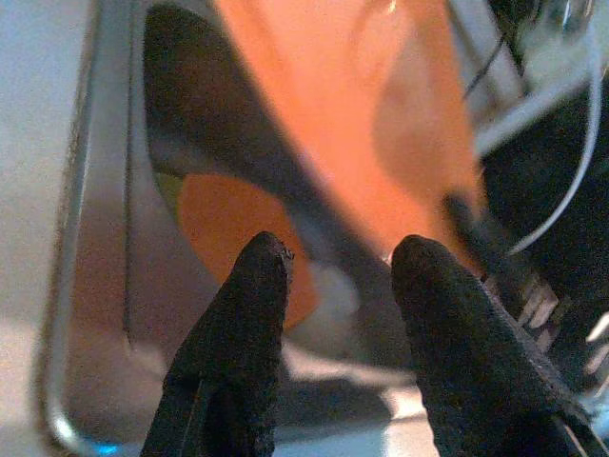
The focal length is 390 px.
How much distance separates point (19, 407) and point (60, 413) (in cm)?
1.0

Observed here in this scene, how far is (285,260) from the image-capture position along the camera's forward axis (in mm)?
98

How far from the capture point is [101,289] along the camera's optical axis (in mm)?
141

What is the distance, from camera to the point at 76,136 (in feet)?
0.57

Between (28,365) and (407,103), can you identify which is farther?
(407,103)

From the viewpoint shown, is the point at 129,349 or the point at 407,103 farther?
the point at 407,103

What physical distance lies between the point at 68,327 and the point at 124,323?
0.058 ft

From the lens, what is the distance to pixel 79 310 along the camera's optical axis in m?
0.13

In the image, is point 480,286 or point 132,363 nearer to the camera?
point 480,286

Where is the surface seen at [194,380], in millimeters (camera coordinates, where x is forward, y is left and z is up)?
(62, 17, -24)

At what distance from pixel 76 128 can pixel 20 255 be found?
0.244ft

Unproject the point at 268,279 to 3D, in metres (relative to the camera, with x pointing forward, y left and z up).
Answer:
(0.083, 0.007, -0.010)

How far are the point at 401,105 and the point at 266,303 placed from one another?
0.18 metres

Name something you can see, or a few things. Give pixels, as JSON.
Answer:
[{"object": "plate", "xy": [363, 123]}, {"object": "orange bowl", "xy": [225, 238]}]

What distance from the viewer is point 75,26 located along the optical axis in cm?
21.7

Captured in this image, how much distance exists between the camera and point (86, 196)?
159 mm

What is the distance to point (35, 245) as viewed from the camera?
0.13m

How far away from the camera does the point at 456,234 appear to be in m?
0.23
